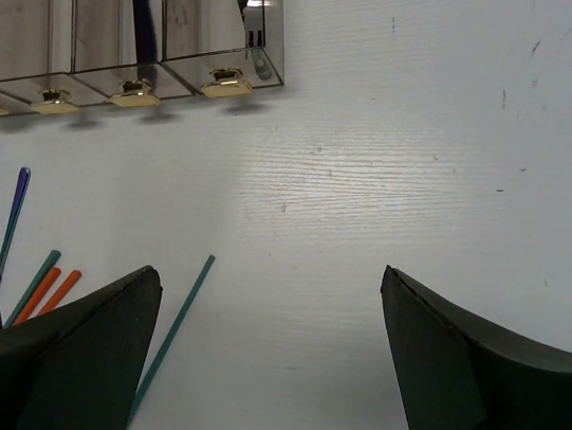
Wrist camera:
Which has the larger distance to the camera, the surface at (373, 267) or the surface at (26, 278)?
the surface at (26, 278)
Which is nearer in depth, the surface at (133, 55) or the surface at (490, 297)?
the surface at (490, 297)
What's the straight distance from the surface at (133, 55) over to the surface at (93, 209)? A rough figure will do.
15 centimeters
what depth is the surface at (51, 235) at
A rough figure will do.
39 centimeters
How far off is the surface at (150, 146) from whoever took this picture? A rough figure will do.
38 centimeters
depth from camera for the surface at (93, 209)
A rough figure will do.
38 centimeters
